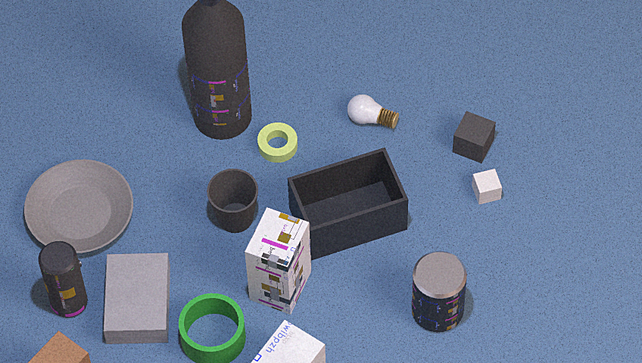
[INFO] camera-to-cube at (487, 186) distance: 2.9 m.
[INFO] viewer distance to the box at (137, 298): 2.8 m.
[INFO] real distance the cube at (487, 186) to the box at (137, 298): 0.5 m.
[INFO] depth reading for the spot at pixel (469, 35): 3.1 m.
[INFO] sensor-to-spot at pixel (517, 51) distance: 3.1 m.
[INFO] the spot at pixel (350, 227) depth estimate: 2.9 m.
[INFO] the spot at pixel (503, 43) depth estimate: 3.1 m.
